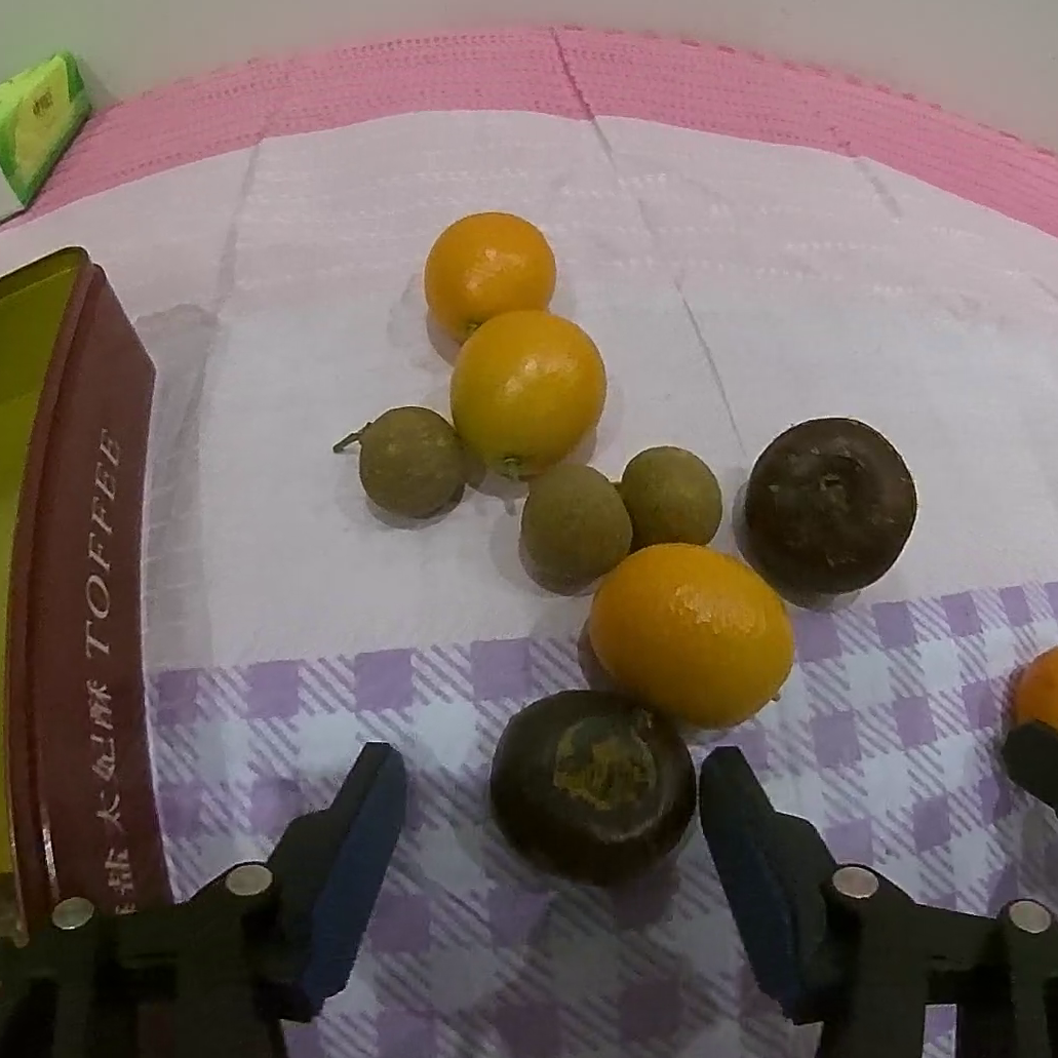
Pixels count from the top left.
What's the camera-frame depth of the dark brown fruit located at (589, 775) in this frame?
roughly 107 mm
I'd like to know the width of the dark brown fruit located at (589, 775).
roughly 38 mm
